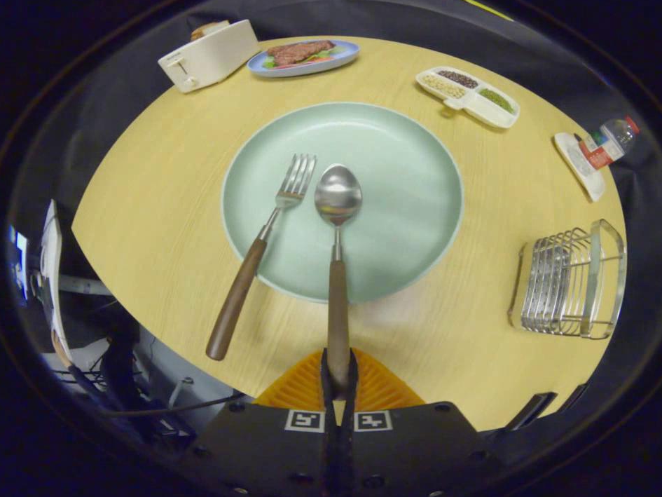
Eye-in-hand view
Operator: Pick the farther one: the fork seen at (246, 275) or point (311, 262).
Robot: Point (311, 262)
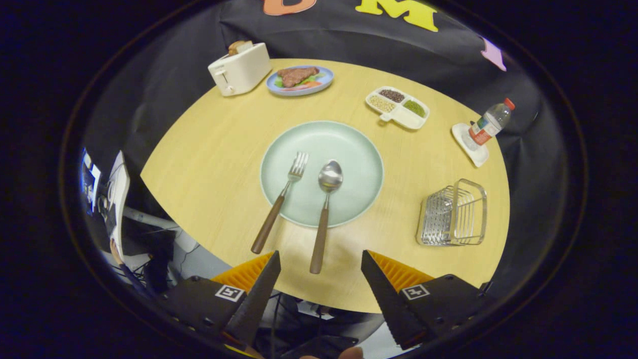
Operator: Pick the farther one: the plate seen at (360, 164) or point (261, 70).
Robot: Point (261, 70)
